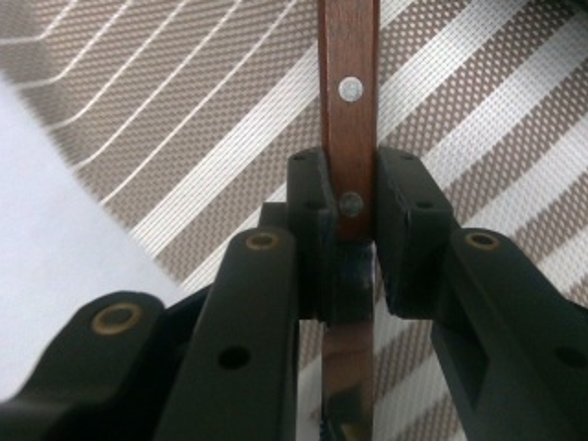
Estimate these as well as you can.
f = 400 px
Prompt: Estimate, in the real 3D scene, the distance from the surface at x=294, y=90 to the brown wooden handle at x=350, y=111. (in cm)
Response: 2.8 centimetres

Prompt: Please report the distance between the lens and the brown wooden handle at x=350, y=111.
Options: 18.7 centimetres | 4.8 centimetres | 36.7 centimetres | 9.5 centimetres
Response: 9.5 centimetres

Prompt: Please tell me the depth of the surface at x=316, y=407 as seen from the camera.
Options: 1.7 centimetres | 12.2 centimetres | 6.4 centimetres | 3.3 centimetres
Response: 12.2 centimetres

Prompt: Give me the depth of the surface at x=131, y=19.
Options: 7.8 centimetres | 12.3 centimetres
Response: 12.3 centimetres

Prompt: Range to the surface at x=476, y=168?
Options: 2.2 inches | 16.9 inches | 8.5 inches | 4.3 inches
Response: 4.3 inches

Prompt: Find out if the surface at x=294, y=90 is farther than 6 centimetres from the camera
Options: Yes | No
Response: Yes

